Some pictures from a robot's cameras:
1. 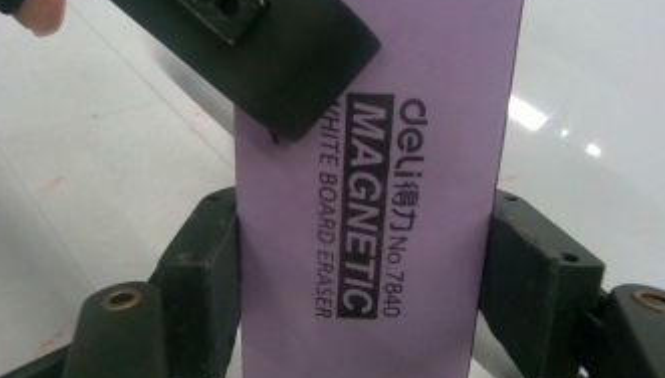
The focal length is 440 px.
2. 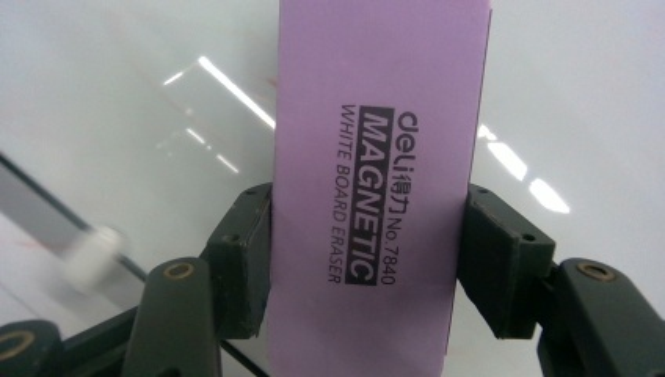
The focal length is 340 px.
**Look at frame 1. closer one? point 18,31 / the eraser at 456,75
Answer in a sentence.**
The eraser at 456,75 sits closer.

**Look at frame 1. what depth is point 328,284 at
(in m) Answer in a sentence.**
Its depth is about 0.080 m.

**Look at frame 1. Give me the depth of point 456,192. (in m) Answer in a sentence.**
I'd say 0.078 m.

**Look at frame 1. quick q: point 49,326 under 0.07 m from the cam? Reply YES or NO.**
NO.

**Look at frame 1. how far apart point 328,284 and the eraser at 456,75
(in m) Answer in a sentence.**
They're about 0.043 m apart.

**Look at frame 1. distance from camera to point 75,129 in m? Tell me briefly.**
Around 0.228 m.

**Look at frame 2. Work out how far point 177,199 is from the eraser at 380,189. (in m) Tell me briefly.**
About 0.072 m, straight-line.

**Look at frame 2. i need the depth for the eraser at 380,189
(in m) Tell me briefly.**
Roughly 0.080 m from the viewpoint.

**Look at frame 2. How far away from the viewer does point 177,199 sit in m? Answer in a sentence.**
The camera is 0.114 m from point 177,199.

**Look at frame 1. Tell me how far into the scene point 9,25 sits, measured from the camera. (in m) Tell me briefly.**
Roughly 0.279 m.

